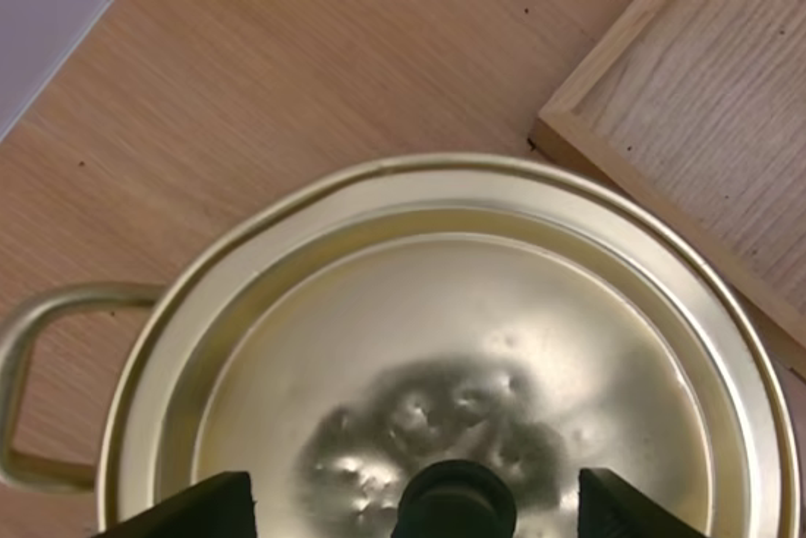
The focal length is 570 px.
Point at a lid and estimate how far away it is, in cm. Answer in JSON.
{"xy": [425, 311], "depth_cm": 14.1}
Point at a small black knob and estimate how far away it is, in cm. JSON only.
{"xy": [455, 528], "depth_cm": 11.2}
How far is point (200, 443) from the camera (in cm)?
14.3
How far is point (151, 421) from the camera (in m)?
0.136
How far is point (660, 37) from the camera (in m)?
0.198
